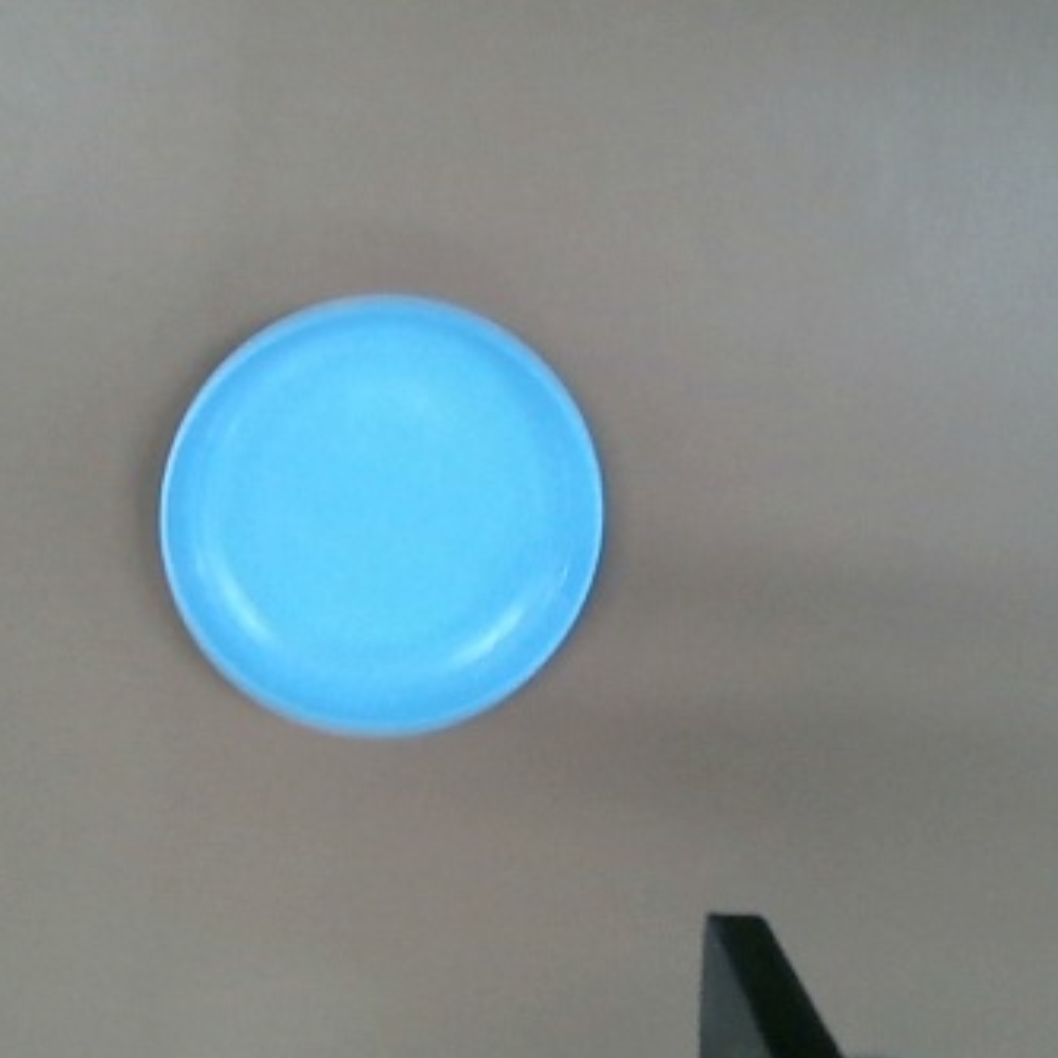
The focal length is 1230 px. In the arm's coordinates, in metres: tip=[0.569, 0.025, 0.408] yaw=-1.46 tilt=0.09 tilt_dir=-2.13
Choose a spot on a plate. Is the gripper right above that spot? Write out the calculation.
Plate: at (381, 489)
Spot straight below the gripper: (340, 475)
Offset right in the image ≈ 0.018 m
Offset up in the image ≈ -0.007 m
Image right, in the arm's axes = (cos(yaw), sin(yaw)) = (cos(-1.46), sin(-1.46)) = (0.111, -0.994)
Image up, in the arm's axes = (-sin(yaw), cos(yaw)) = (0.994, 0.111)
Move = offset right * image right + offset up * image up = 0.018 * (0.111, -0.994) + (-0.007) * (0.994, 0.111) = (-0.005, -0.019) m
Goal = tip + move = (0.569, 0.025) + (-0.005, -0.019) = (0.564, 0.006) m
Distance to move = sqrt((-0.005)^2 + (-0.019)^2) = 0.01965 m
Lined up (within 0.02 m)? 0.01965 < 0.02, so yes
